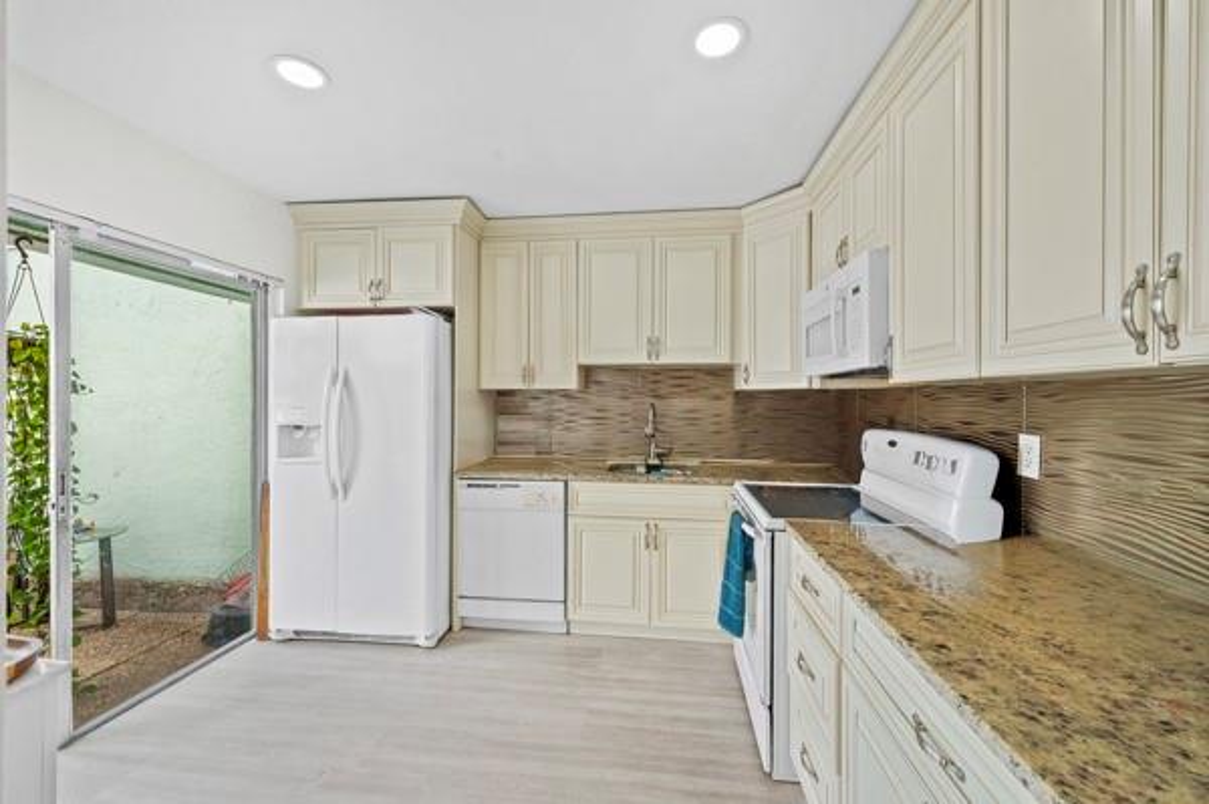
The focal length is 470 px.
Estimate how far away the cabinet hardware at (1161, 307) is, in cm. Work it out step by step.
Edge pixels: (1170, 252), (1168, 351)
Physical size ≈ 15.3 cm
Size in pixels = √((1170 - 1168)² + (351 - 252)²) = 99 px
Distance = focal length × physical size / size in pixels = 470 × 15.3 / 99 = 72.6 cm
